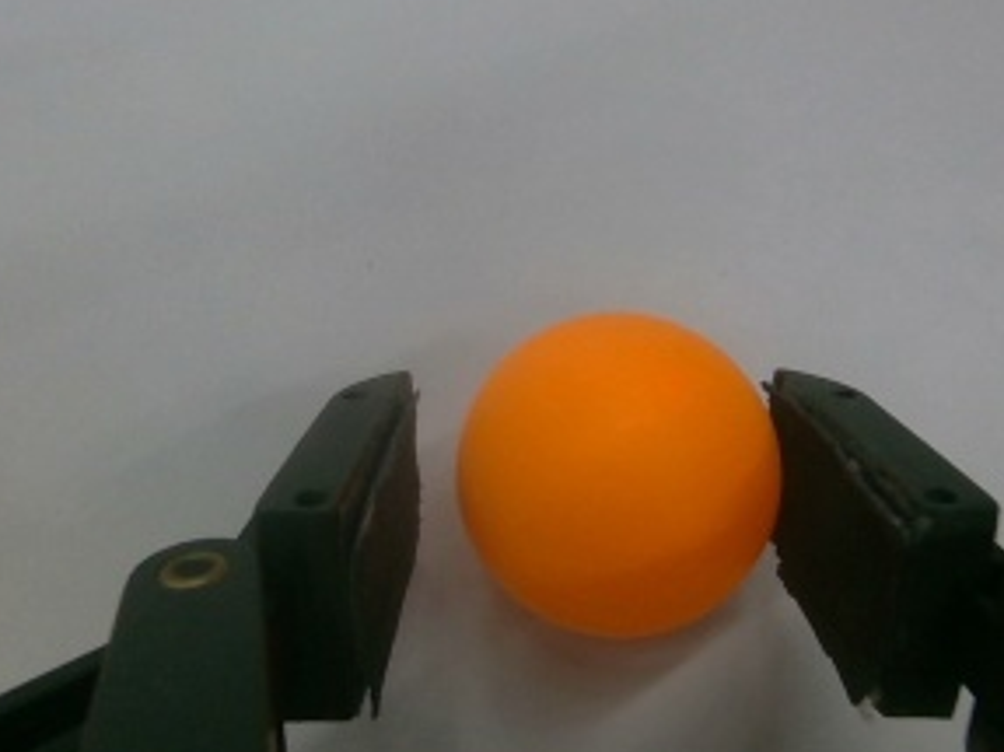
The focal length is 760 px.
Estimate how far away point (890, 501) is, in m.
0.068
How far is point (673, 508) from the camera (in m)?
0.073
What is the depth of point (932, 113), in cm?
15.9
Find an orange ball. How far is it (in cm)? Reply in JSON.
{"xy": [617, 473], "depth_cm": 7.3}
